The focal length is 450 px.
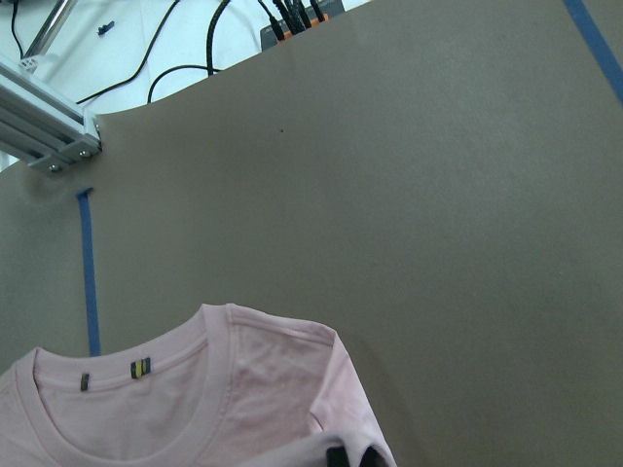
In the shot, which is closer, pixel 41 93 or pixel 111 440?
pixel 111 440

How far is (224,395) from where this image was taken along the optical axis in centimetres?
30.1

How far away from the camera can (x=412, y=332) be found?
275mm

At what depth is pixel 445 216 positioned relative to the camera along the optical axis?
0.947ft

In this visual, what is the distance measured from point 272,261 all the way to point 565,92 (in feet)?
0.725

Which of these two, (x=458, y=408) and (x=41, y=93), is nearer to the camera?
(x=458, y=408)

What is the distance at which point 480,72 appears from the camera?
1.010ft

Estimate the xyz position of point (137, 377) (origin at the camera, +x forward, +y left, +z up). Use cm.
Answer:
(32.4, 12.6, -10.5)

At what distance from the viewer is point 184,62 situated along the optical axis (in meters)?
0.547

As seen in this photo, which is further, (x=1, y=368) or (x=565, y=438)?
(x=1, y=368)

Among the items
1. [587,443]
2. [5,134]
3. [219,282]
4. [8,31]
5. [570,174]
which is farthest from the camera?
[8,31]

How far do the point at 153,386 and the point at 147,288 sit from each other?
0.238 feet

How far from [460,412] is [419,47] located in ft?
0.815

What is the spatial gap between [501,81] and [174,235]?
0.856ft

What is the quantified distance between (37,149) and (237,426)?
0.278 meters

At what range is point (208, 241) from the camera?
0.339 metres

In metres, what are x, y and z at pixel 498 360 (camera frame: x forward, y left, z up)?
(0.256, -0.106, -0.073)

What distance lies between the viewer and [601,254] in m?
0.254

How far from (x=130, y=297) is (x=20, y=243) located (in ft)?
0.453

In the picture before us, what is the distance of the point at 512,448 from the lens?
0.793ft

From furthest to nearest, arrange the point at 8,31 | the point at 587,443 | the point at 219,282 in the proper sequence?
the point at 8,31
the point at 219,282
the point at 587,443

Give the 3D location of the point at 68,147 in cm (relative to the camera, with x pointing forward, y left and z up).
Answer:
(37.9, 20.6, 7.2)

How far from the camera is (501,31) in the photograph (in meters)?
0.311
